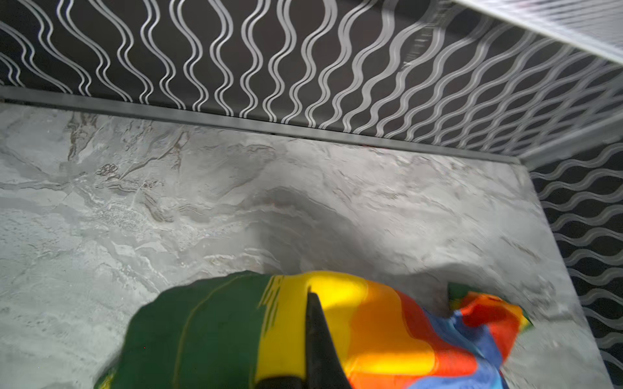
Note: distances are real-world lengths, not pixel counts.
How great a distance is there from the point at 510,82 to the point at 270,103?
0.43 metres

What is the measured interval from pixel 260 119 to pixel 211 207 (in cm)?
19.1

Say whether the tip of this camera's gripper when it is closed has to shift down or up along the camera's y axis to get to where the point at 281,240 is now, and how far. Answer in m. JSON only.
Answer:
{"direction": "down", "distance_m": 0.034}

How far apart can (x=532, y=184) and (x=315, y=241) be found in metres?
0.64

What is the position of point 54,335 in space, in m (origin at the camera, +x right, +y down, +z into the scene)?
(-0.284, 0.161, 0.245)

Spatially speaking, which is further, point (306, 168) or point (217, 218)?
point (306, 168)

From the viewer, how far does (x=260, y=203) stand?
1.182 feet

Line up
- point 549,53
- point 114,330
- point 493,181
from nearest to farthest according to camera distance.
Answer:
point 114,330 → point 549,53 → point 493,181

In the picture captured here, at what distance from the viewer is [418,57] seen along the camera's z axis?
333mm

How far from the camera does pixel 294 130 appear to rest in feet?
1.46

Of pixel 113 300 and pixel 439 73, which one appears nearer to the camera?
pixel 113 300

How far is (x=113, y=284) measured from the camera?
0.27 meters

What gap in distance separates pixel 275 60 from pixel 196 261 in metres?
0.30

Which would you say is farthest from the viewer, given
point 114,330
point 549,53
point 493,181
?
point 493,181

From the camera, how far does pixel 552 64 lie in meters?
0.36

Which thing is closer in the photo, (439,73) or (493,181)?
(439,73)

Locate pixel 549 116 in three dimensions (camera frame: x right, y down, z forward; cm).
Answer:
(53.5, -13.9, 47.8)

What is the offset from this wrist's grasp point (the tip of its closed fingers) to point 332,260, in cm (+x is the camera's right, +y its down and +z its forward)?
(4.2, 6.8, 26.8)

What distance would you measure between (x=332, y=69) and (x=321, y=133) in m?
0.14

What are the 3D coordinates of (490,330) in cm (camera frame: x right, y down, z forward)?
(27.7, 20.7, 32.7)

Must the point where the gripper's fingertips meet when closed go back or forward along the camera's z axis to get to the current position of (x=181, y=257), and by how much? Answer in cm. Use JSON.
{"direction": "forward", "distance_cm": 21.0}

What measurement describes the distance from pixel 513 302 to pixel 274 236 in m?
0.50

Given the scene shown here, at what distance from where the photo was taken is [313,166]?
412 millimetres

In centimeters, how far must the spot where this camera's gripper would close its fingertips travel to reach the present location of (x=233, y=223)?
27.0

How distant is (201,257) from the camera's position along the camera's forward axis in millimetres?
311

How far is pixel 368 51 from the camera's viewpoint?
32.0 cm

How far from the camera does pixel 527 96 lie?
0.42 m
